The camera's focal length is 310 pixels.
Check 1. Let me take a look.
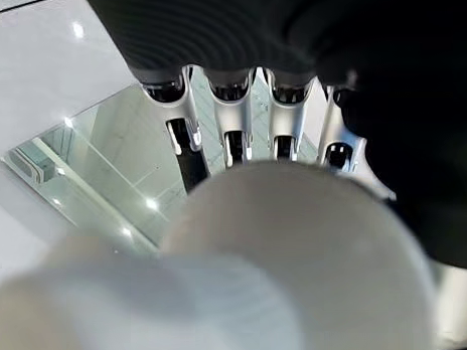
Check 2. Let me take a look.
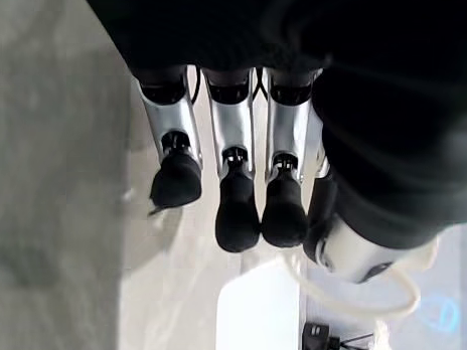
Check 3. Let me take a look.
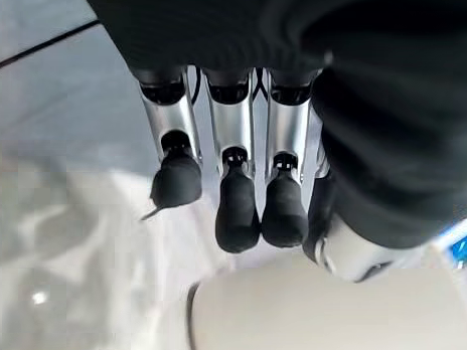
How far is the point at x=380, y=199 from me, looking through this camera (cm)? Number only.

7.4

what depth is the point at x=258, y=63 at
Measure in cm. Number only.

8.1

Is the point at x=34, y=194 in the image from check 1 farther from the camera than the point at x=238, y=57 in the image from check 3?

yep

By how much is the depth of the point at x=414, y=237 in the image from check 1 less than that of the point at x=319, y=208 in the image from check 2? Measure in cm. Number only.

4.7

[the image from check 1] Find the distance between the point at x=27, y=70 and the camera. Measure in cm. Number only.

56.7

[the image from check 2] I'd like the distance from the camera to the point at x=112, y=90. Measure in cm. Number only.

16.5

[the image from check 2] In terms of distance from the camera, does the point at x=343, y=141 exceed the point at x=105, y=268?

nope

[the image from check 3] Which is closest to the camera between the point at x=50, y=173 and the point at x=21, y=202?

point at x=21, y=202

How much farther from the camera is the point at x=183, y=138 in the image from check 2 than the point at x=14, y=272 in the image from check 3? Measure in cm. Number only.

3.5

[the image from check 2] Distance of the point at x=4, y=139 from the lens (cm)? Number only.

17.8

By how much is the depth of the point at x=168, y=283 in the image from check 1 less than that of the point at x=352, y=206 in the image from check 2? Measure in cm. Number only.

2.7

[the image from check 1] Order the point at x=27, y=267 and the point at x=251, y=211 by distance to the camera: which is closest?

point at x=251, y=211

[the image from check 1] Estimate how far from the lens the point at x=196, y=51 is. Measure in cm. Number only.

8.2

